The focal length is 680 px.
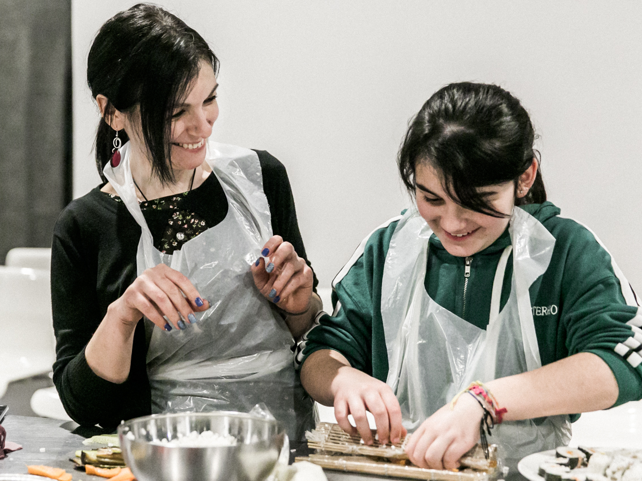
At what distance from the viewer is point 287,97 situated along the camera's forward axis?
2.78m

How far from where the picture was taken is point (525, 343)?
1221 millimetres

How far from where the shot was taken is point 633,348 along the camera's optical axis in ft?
3.57

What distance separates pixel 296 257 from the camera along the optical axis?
130 cm

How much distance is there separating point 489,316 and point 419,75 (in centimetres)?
154

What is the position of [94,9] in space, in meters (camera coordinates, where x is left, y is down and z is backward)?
(1.04, -1.07, -3.15)

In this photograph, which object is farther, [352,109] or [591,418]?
[352,109]

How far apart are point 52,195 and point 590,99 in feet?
8.23

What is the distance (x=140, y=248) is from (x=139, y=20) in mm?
434

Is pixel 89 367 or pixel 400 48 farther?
pixel 400 48

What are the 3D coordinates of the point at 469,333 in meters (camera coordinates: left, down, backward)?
(-0.27, 0.17, -1.26)

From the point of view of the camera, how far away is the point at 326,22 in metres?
2.71

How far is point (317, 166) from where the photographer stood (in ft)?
8.98

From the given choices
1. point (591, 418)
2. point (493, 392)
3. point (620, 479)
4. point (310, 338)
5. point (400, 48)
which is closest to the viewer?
point (620, 479)

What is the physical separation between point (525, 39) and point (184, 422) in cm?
201

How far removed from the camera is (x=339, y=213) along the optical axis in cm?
271

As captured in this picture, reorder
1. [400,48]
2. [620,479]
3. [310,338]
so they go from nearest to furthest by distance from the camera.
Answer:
1. [620,479]
2. [310,338]
3. [400,48]

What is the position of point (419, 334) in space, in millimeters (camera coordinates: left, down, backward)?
(-185, 177, -1291)

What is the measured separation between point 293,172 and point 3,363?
149 centimetres

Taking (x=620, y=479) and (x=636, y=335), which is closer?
(x=620, y=479)

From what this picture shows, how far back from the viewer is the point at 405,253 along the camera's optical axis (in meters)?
1.36

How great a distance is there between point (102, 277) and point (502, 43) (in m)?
1.75

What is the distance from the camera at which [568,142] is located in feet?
7.89
